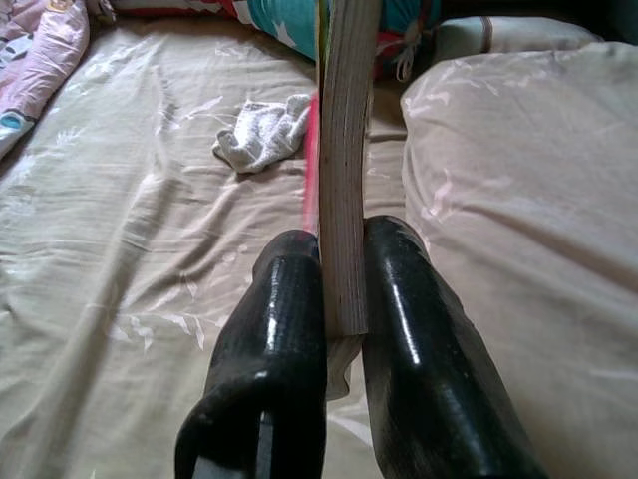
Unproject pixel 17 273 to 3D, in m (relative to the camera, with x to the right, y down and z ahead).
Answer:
(-0.373, 0.046, 0.499)

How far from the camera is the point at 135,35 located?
0.891 metres

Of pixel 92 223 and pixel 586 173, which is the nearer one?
pixel 586 173

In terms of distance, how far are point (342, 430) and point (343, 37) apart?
33.2 cm

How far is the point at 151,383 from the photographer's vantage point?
1.281 ft

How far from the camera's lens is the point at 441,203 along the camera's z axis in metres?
0.386

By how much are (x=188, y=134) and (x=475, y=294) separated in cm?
52.6

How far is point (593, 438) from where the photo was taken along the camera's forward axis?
22.6 cm

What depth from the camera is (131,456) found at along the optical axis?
34.7 cm

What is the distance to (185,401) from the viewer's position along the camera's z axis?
0.376 meters

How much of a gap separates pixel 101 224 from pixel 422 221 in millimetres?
426

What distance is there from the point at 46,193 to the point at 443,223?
1.878 feet

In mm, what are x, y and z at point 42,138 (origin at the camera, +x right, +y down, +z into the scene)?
(-471, -171, 685)

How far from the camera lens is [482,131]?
1.374 ft

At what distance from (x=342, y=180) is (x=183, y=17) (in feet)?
3.302

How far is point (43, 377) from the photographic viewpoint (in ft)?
1.331

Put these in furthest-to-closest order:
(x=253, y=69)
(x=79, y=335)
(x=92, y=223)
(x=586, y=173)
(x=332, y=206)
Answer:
(x=253, y=69)
(x=92, y=223)
(x=79, y=335)
(x=586, y=173)
(x=332, y=206)

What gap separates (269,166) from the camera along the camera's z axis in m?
0.586

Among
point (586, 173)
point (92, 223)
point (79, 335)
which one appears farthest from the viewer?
point (92, 223)

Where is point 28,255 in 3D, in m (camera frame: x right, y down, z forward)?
(-0.374, 0.025, 0.519)

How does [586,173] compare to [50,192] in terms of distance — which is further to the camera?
[50,192]

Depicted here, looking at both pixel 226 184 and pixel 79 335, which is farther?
pixel 226 184

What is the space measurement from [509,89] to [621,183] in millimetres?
176
